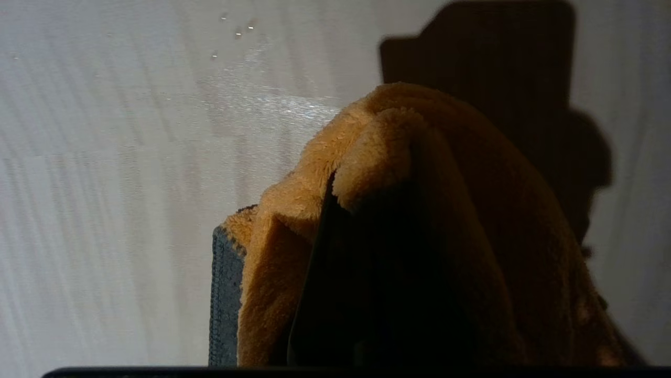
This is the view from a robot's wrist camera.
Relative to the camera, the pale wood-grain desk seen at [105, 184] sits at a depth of 6 inches.
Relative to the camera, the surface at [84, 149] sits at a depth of 6 inches.
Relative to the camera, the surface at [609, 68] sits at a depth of 5 inches.
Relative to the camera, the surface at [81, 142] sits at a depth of 6 inches.
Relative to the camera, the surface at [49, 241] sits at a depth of 6 inches.
